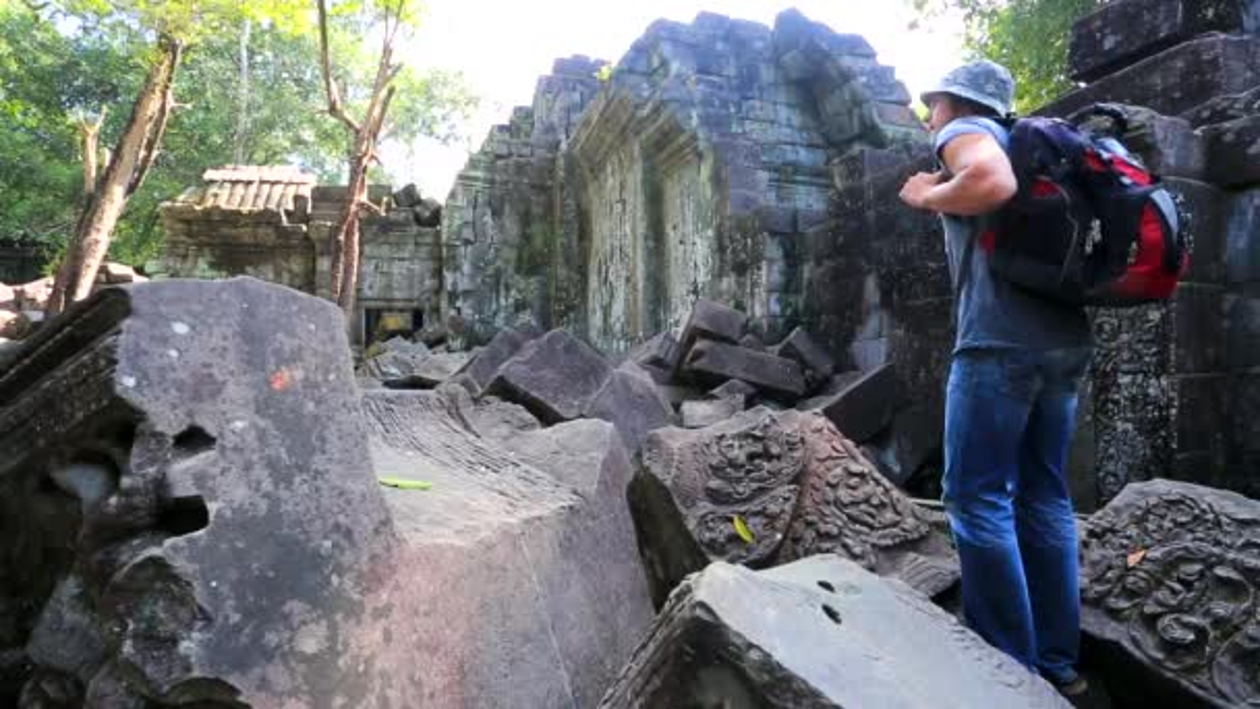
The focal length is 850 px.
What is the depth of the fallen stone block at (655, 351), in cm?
611.3
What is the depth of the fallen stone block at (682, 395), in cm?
575.0
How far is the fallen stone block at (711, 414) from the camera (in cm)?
490.2
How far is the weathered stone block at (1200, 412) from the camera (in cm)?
332.4
